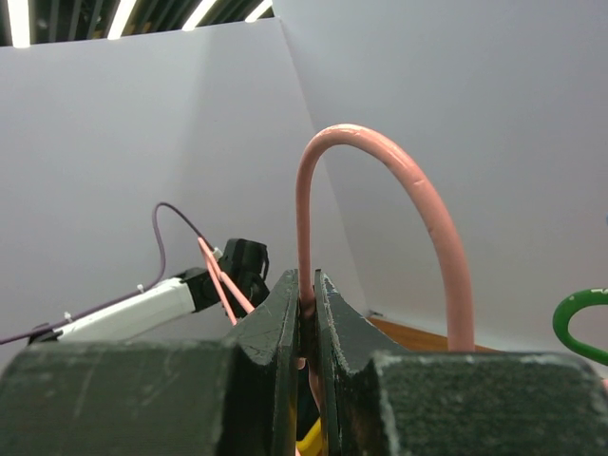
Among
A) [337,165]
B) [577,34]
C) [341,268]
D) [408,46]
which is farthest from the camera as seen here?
[341,268]

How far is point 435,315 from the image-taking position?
101.7 cm

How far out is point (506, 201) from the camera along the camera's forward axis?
29.32 inches

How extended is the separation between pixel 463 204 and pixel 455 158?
10.6 cm

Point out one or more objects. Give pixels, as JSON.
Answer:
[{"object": "hanger", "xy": [355, 131]}]

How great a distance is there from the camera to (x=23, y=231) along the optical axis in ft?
2.296

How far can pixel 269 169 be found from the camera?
1.006 meters

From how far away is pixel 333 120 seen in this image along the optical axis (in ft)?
3.338

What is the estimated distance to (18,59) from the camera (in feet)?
2.276

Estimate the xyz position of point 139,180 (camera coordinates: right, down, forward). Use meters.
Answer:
(-0.379, -0.116, 0.818)

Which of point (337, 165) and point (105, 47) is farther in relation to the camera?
point (337, 165)

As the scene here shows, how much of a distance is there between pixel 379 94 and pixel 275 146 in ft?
1.008

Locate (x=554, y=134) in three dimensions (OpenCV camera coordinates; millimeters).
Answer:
(417, -171, 635)

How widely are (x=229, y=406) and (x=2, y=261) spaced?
86.0 centimetres

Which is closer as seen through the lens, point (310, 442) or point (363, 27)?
point (310, 442)

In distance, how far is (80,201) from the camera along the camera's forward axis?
753 mm

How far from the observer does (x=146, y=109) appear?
82.5cm

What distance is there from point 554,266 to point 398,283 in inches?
16.86
